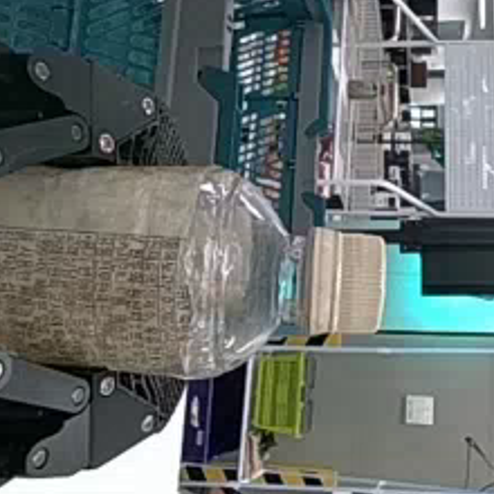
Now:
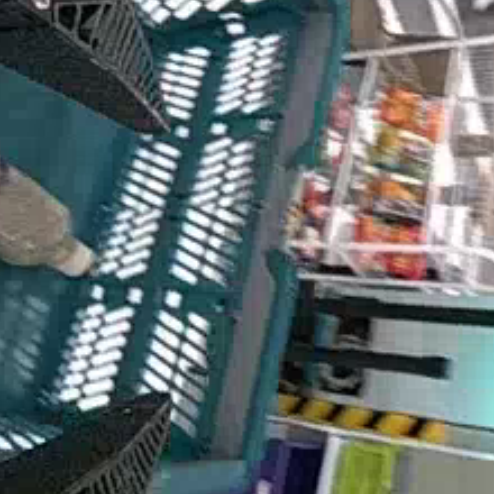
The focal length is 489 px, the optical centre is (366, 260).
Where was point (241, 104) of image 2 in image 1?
[256, 90]
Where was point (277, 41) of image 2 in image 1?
[276, 41]
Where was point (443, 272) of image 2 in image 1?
[344, 201]
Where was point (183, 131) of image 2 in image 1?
hidden
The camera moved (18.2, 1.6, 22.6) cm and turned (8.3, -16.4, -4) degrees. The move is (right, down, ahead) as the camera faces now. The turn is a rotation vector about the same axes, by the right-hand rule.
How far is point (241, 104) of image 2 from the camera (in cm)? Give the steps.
Same point in image 1: (256, 90)
Lens distortion: small
With the camera's turn undone = (256, 90) rotated by (-8.3, 16.4, 4) degrees = (408, 167)
Shift in x = 408 - 241 = 167 px
Pixels from centre = 408 - 366 = 42 px
Depth = (focal length × move right - pixels from centre × move ahead) / shift = (489 × 18.2 - 42 × 22.6) / 167 = (8899.8 - 949.2) / 167 = 7950.6 / 167 = 47.6 cm
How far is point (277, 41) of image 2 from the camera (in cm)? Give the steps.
Same point in image 1: (276, 41)
Lens distortion: small
With the camera's turn undone = (276, 41) rotated by (-8.3, 16.4, 4) degrees = (430, 122)
Shift in x = 430 - 277 = 153 px
Pixels from centre = 430 - 366 = 64 px
Depth = (focal length × move right - pixels from centre × move ahead) / shift = (489 × 18.2 - 64 × 22.6) / 153 = (8899.8 - 1446.4) / 153 = 7453.4 / 153 = 48.7 cm
